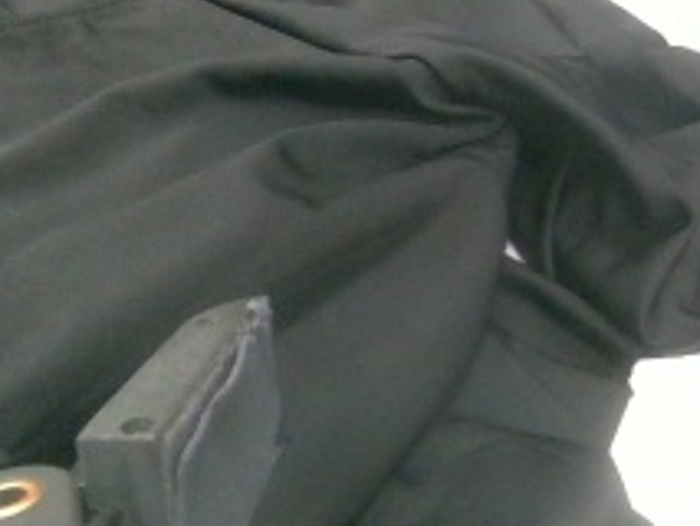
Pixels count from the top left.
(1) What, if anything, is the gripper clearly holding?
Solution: Nothing is clearly held
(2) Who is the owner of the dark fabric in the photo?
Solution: The photo does not show who owns the fabric, so this cannot be determined.
(3) The surface at (359,379) closer than the bunched cloth at (231,116)? Reply YES or NO.
Solution: YES
(4) distance the surface at (175,73) and the surface at (639,366)
I need it in inches.
Solution: ~5.9 inches
(5) The surface at (359,379) is how far from the bunched cloth at (231,116) in inches?
Solution: ~3.3 inches
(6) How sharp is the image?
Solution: The image is somewhat blurry, with soft detail throughout.
(7) Depth to the surface at (639,366), please. I need it in inches.
Solution: ~7.5 inches
